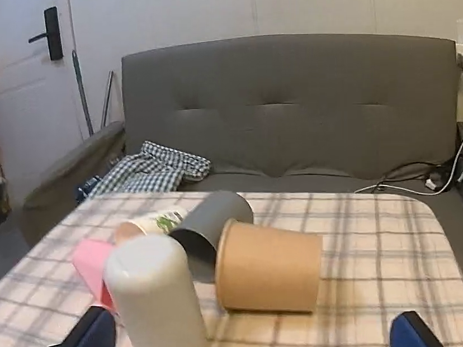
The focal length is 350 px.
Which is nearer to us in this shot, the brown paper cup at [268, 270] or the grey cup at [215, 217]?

The brown paper cup

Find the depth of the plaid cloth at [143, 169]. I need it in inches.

About 41.9in

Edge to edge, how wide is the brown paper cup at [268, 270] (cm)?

About 8.7cm

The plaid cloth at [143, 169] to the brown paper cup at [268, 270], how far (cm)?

About 88.1cm

